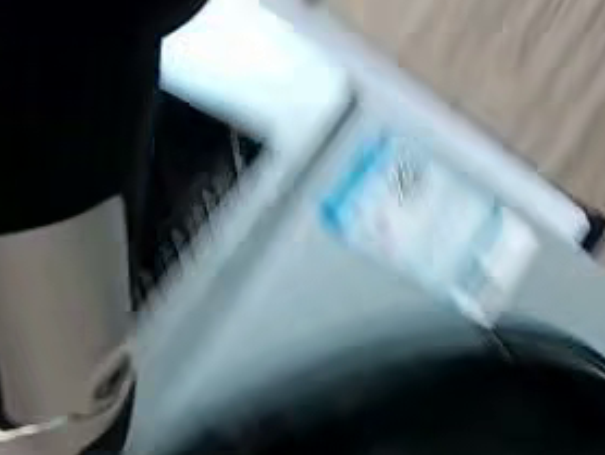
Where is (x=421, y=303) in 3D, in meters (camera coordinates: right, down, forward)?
(0.065, 0.041, 0.371)

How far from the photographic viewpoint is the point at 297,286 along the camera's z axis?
14.01 inches

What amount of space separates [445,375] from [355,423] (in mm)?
55

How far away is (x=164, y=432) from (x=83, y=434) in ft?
0.919

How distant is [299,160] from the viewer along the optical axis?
1.115 ft

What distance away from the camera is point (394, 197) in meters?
0.355

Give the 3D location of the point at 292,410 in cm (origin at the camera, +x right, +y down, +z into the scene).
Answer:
(-0.4, 9.4, 37.0)

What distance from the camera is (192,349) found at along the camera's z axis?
353mm

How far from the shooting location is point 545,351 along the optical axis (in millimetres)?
388

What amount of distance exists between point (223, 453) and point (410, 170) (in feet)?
0.563

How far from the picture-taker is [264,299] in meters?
0.354

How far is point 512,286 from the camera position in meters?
0.380

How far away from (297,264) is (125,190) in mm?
277

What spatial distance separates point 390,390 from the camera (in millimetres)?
378

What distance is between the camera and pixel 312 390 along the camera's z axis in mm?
370

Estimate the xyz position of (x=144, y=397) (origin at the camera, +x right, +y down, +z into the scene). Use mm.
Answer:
(-74, 81, 356)

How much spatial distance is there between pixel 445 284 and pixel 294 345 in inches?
3.40
